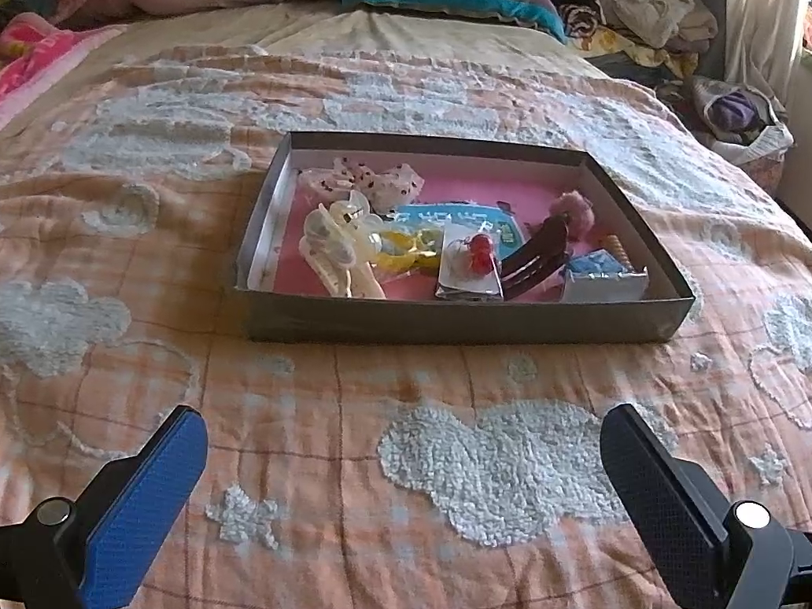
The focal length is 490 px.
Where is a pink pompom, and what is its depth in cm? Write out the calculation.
Position in the image: (573, 205)
Opposite edges: (560, 195), (588, 233)
Apparent span = √((588 - 560)² + (233 - 195)²) = 47 px
Real span ≈ 3.9 cm
Depth = focal length · real span / apparent span = 490 · 3.9 / 47 = 40.7 cm
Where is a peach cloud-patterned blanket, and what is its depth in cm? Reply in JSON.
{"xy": [403, 568], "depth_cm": 19.5}
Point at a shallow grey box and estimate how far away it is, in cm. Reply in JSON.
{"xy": [276, 315], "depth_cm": 27.2}
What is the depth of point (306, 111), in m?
0.554
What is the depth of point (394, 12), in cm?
114.1
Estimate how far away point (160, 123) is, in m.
0.487
